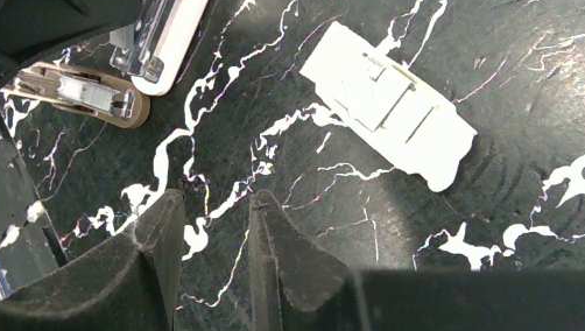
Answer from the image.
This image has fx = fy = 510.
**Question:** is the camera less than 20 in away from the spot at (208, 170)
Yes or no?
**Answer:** yes

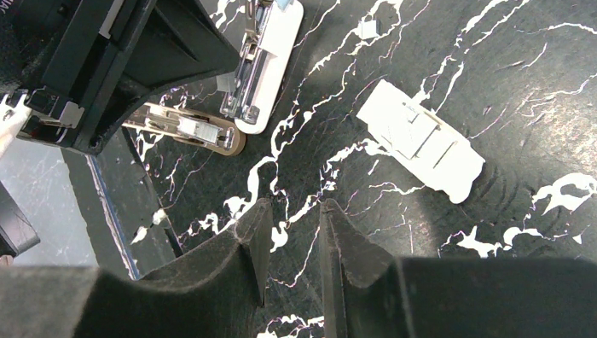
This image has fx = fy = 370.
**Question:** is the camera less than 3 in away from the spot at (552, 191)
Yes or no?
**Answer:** no

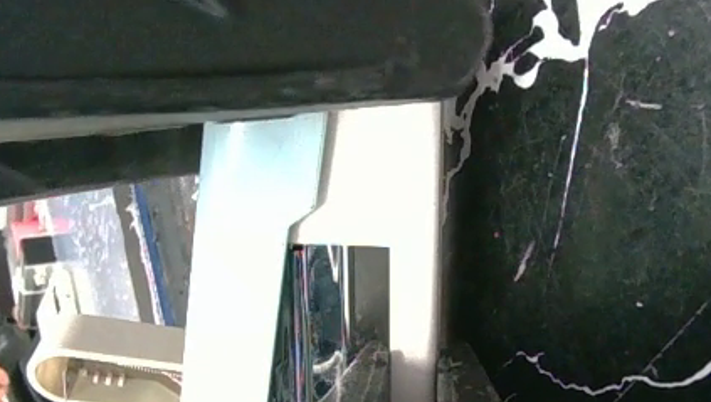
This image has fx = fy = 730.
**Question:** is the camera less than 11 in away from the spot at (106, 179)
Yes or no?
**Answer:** yes

